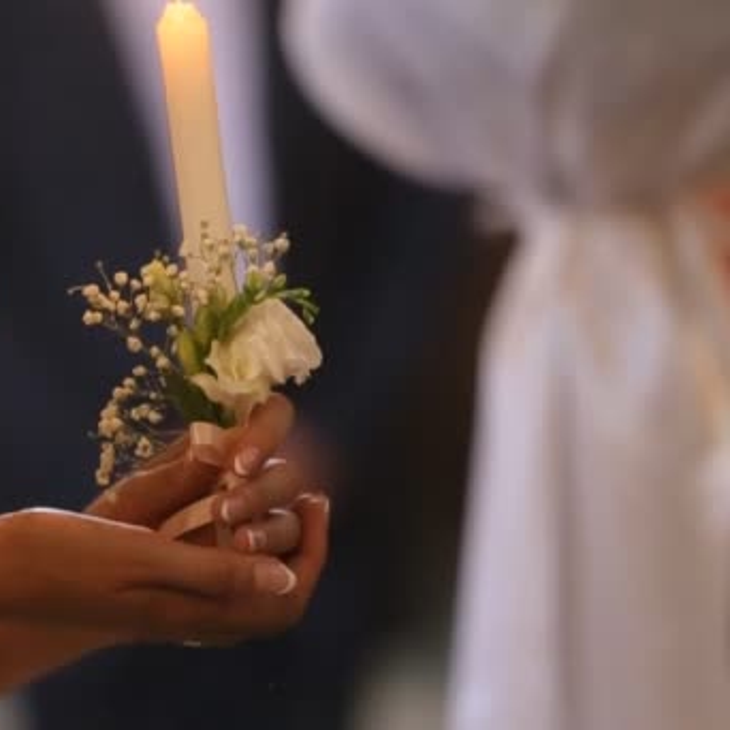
the baby's breath sprig near <188, 340> depth value: 1.56 m.
the point at <274, 511> depth estimate: 1.62 m.
d(the point at <186, 310>, the white rose near <259, 357>): 0.06 m.
camera-to-white rose near <259, 357> distance: 1.55 m.
